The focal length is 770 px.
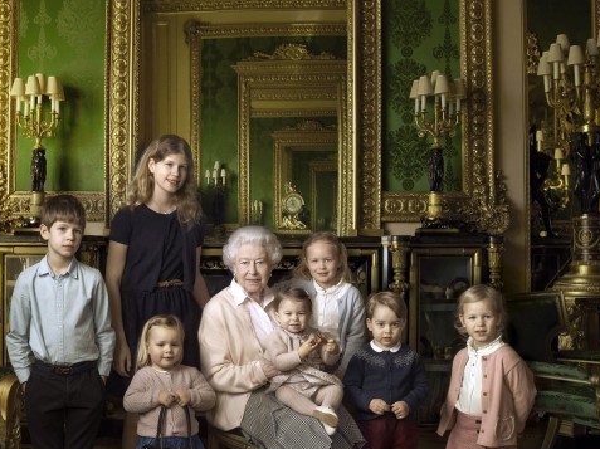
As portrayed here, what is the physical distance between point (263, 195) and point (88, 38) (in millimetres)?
1702

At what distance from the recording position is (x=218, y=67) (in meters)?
5.28

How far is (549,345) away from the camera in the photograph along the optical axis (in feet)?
14.3

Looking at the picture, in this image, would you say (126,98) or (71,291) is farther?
(126,98)

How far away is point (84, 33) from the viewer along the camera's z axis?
5.38m

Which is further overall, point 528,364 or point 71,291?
point 528,364

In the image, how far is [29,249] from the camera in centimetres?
472

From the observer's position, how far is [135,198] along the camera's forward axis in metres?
3.49

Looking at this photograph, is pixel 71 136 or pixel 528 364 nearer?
pixel 528 364

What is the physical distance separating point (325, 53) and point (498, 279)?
1.93 m

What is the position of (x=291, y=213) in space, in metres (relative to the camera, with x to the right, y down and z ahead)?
(-0.06, -0.08, 5.17)

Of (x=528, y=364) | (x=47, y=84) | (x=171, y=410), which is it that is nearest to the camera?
(x=171, y=410)

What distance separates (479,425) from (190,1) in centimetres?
361

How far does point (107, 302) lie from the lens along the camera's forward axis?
3.12 metres

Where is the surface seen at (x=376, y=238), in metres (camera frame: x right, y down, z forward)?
(0.48, 0.09, 4.95)

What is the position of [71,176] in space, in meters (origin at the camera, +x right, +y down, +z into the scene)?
(-1.62, -0.34, 5.32)

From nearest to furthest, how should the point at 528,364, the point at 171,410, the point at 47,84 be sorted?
the point at 171,410 < the point at 528,364 < the point at 47,84

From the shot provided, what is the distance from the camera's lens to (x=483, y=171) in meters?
5.48

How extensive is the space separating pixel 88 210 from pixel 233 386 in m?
2.69

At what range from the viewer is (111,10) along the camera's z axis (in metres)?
5.37

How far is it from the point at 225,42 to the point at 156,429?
3.16m

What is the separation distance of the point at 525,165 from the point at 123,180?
281 centimetres

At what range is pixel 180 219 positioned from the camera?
3460mm
